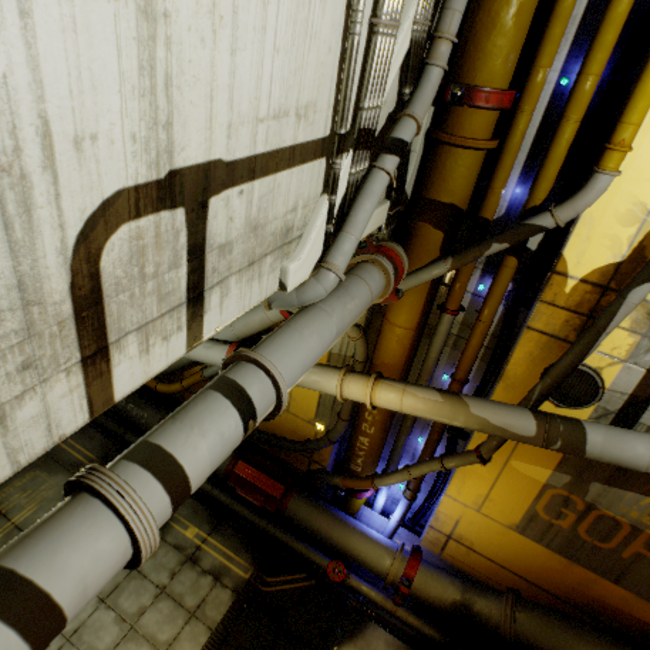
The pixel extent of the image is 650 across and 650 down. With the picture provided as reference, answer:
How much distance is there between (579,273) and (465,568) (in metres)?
6.74

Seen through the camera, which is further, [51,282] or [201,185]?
[201,185]

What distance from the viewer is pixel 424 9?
4536mm

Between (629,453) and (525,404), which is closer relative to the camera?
(629,453)

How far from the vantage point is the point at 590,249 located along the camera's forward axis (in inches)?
249

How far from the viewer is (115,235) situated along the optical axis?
227 cm

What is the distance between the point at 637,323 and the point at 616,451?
1.73 metres

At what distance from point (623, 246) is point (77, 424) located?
6544mm

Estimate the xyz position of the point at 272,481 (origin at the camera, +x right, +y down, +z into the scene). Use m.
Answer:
(-1.21, 3.46, 10.12)

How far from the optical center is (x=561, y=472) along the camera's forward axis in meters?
7.98

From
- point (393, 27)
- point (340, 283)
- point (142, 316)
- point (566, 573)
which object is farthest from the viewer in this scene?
point (566, 573)

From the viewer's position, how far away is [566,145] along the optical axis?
598 centimetres

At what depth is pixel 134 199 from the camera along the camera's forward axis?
7.50 feet

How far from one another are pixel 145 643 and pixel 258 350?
723cm

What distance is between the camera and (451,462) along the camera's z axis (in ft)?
27.6

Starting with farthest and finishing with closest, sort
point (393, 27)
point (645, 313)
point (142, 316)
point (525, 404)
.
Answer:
1. point (525, 404)
2. point (645, 313)
3. point (393, 27)
4. point (142, 316)

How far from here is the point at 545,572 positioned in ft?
29.7

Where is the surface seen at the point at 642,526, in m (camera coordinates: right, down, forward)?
(4.97, 3.18, 7.75)

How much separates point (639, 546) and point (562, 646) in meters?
2.06

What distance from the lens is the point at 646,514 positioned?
7.62 m

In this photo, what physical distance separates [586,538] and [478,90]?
7.48 m

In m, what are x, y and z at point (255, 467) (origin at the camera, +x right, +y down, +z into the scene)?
(-1.64, 3.24, 10.40)
